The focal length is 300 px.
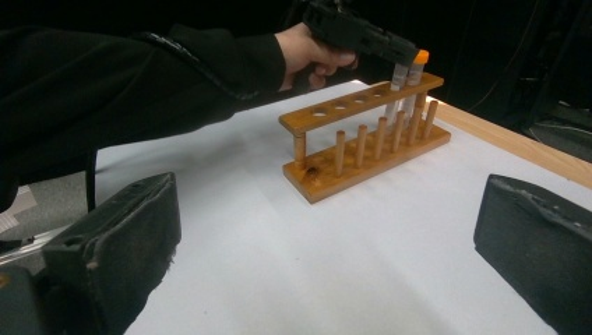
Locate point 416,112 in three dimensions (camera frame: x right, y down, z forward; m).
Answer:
(0.158, -0.072, 0.392)

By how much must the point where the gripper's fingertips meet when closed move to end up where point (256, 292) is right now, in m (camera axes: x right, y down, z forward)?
(-0.042, 0.100, 0.150)

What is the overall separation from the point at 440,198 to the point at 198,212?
0.275 metres

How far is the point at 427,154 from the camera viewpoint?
0.415m

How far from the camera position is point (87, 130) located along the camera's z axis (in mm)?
276

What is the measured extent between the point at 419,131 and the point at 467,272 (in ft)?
0.714

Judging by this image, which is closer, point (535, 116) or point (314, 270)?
point (314, 270)

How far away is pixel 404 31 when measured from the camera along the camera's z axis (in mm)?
1388

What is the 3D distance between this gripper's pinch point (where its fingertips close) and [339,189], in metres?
0.250

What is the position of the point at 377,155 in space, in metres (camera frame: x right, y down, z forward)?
(0.103, -0.016, 0.376)

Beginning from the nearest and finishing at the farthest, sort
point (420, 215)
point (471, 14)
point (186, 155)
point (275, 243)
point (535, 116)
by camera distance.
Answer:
point (275, 243) < point (420, 215) < point (186, 155) < point (471, 14) < point (535, 116)

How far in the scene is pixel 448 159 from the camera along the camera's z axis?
0.402 meters

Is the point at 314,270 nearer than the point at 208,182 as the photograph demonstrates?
Yes

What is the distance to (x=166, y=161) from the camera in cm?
42.8

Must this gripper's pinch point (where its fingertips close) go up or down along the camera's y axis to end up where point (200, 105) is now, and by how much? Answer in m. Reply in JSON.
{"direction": "up", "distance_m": 0.075}

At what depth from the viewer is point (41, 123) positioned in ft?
0.830

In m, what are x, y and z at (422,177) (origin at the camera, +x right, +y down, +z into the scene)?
(0.158, 0.012, 0.374)

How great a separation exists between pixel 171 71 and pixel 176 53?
0.018 m

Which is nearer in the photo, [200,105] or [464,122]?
[200,105]

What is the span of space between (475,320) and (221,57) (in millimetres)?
330

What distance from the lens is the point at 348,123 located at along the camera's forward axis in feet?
1.596

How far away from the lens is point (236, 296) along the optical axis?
0.851 ft

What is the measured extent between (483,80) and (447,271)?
136.2 centimetres

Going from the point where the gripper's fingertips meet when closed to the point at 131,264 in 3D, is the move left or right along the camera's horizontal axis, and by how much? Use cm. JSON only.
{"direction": "left", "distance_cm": 4.5}

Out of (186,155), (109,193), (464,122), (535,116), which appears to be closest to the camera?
(109,193)

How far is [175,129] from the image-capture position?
330 mm

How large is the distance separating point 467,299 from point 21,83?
40.3cm
